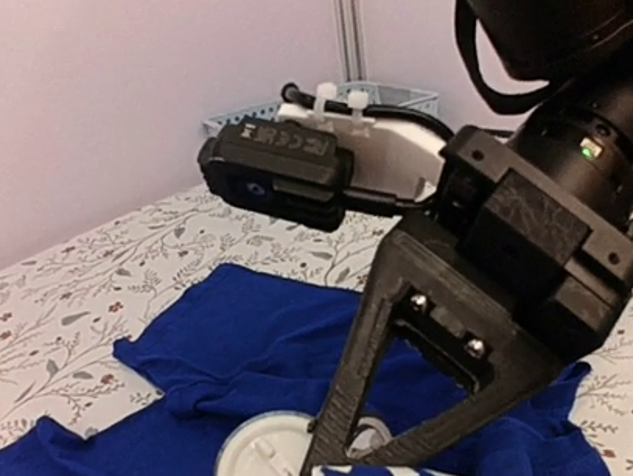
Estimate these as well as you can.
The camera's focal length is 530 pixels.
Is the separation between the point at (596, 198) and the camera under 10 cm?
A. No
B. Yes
A. No

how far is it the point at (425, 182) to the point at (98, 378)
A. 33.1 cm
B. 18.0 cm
A. 33.1 cm

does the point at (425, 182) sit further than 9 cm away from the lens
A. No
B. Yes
B. Yes

